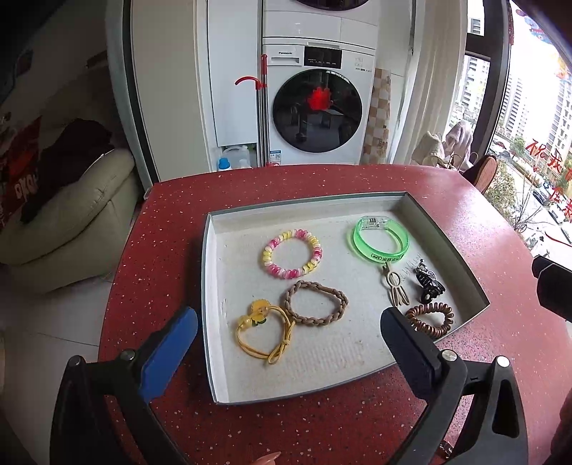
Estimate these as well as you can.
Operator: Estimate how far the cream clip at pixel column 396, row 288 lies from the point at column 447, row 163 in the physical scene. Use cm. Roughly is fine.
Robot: About 80 centimeters.
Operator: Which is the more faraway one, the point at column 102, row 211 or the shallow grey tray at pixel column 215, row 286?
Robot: The point at column 102, row 211.
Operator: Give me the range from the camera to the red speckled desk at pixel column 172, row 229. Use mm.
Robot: About 278 millimeters.
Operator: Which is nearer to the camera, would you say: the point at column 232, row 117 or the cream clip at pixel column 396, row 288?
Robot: The cream clip at pixel column 396, row 288.
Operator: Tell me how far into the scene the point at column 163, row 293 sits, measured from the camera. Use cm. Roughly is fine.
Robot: About 21 centimeters.
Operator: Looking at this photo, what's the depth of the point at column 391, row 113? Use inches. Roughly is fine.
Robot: About 45 inches.
